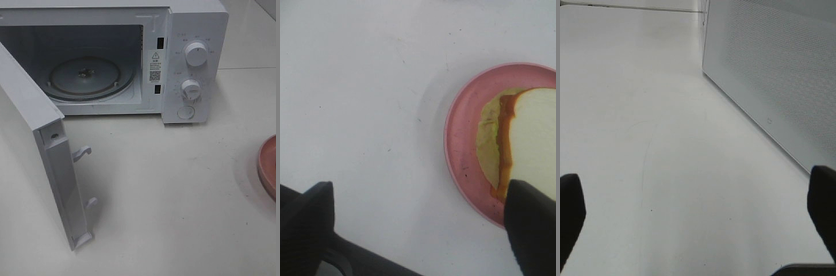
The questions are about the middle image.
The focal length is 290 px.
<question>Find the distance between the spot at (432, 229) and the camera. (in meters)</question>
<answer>0.339 meters or so.</answer>
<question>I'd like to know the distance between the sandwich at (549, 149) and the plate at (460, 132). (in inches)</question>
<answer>I'd say 4.0 inches.</answer>
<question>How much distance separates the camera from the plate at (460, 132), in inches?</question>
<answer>Roughly 14.1 inches from the viewpoint.</answer>
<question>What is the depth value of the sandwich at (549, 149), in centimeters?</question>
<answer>Maybe 31.6 centimeters.</answer>
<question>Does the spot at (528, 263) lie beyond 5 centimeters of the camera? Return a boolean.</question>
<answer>True</answer>
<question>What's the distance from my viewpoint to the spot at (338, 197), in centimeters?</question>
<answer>Around 33.6 centimeters.</answer>
